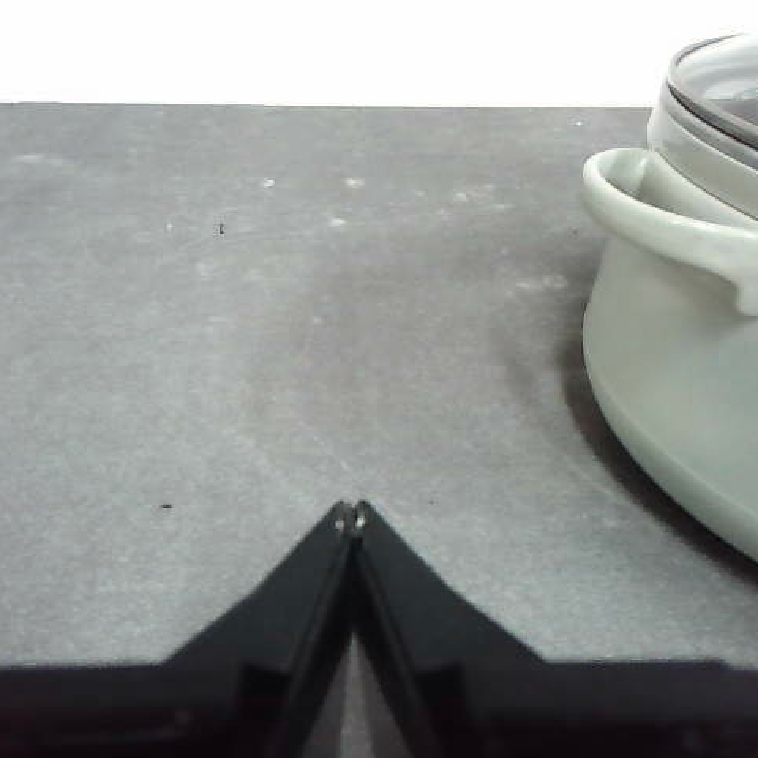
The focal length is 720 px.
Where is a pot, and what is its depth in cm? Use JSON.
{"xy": [712, 338], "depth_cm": 21.9}
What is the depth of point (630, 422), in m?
0.26
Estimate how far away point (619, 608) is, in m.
0.24
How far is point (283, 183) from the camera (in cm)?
53.5
